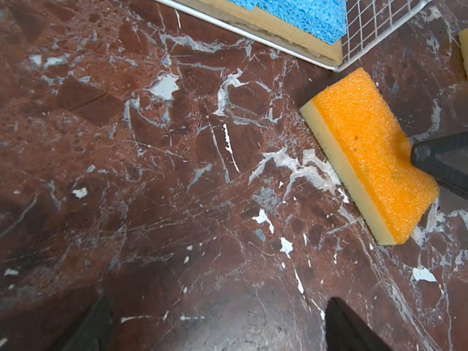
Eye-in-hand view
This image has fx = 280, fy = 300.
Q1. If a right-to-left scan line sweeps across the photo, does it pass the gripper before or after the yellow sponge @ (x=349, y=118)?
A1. after

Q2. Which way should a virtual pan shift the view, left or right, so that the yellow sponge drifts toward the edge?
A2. left

